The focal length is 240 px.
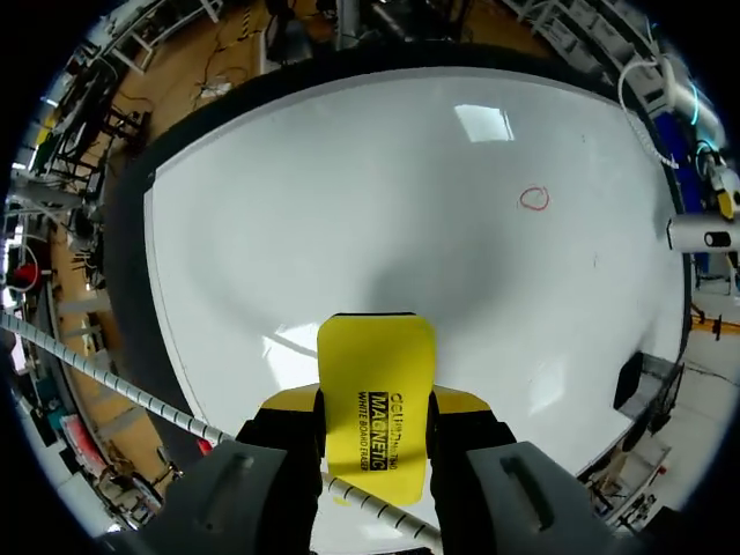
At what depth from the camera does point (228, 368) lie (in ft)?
0.584

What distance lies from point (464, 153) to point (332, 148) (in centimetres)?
11.0

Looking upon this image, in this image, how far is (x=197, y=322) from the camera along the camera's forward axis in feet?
0.579

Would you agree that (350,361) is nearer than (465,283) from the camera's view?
Yes

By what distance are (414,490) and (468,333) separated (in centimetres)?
12.5

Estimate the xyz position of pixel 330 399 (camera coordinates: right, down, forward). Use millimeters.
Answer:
(-18, 46, 88)

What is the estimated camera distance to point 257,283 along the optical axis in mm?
176

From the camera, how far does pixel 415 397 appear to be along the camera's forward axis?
88 mm

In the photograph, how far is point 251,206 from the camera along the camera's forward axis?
0.174m

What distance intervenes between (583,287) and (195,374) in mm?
394

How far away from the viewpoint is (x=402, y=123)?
17.4cm

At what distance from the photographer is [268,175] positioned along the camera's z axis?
174 millimetres

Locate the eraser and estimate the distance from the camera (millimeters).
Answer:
(378, 394), 88 millimeters

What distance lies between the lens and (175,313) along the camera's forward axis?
0.176 m

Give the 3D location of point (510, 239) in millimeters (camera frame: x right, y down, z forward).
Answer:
(111, -36, 178)

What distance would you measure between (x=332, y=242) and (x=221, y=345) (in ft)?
0.436

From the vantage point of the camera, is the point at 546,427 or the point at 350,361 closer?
the point at 350,361
